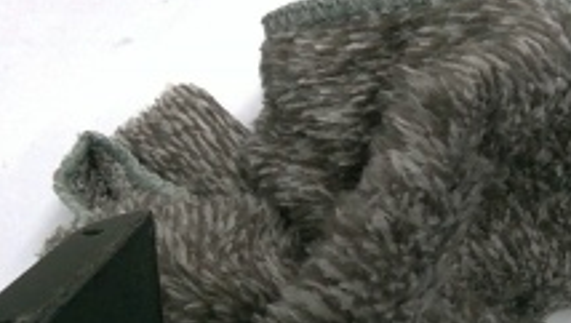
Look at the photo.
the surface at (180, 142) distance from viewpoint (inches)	6.1
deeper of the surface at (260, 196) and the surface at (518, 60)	surface at (260, 196)
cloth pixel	(412, 268)
